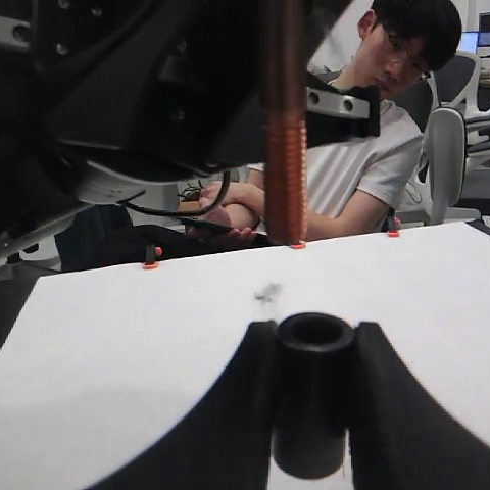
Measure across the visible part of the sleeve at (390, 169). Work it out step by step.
Actual size ≈ 12.6 cm
Opposite edges: (377, 198), (403, 141)
Size in the image = √((403 − 377)² + (198 − 141)²) = 63 px
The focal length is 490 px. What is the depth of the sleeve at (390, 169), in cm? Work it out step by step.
Depth = focal length × actual size / size in the image = 490 × 12.6 / 63 = 98.0 cm
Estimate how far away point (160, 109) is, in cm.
14.1
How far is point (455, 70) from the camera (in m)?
3.060
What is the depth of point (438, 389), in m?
0.396
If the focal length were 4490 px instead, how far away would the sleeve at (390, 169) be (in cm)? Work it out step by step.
Depth = focal length × actual size / size in the image = 4490 × 12.6 / 63 = 898.0 cm
